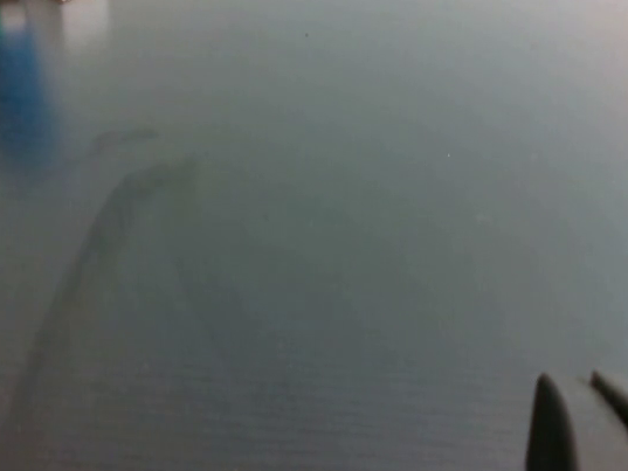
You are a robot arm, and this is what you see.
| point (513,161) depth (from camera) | 0.282m. |
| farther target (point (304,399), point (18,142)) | Point (18,142). |
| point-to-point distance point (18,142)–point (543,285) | 0.185m. |
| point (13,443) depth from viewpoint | 0.162m. |
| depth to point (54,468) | 0.160m. |
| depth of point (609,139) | 0.306m. |
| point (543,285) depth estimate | 0.229m. |
